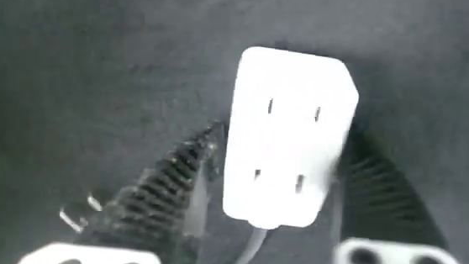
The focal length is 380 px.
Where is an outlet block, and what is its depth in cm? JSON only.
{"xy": [288, 135], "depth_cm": 10.2}
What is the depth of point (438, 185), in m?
0.123
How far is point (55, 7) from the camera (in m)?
0.104
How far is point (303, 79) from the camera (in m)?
0.097
